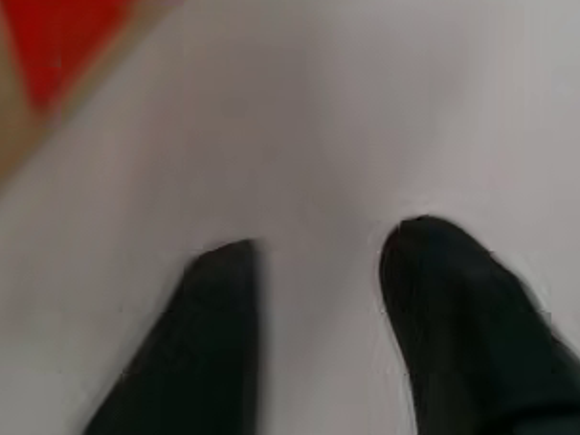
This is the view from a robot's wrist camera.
Is the point at (154, 131) nearer the camera than the point at (23, 71), or is it the reverse? Tell me briefly.
The point at (23, 71) is the nearer one.
distance camera the point at (39, 301)
Measure in inches. Tell me briefly.
The point at (39, 301) sits about 6.8 inches away.
Can you see whether the point at (500, 347) or the point at (29, 269) is farther from the camera? Tell me briefly.
The point at (29, 269) is farther.
